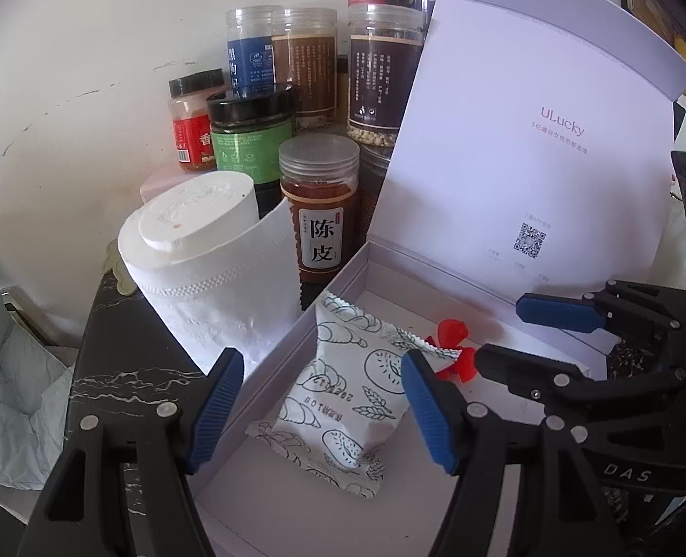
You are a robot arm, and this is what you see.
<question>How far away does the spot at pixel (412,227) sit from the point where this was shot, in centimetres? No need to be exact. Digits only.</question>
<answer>20</answer>
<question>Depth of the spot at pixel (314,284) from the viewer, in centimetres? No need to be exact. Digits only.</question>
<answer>25</answer>
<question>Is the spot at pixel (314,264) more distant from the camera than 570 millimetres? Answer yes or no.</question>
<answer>No</answer>
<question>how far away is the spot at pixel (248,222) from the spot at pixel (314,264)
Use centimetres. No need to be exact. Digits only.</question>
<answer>12</answer>
